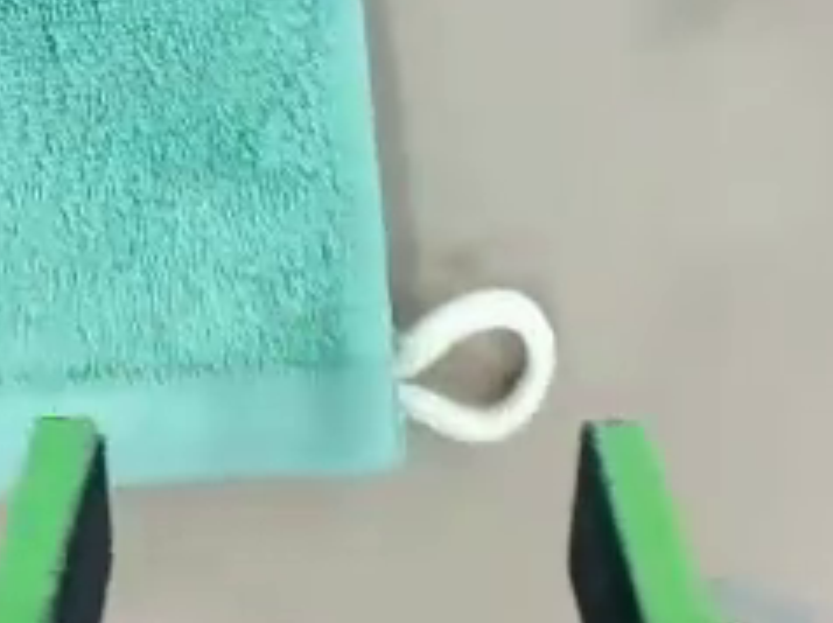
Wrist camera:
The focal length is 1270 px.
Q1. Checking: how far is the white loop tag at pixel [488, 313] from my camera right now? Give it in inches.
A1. 8.4 inches

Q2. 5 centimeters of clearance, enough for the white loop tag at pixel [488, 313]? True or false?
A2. true

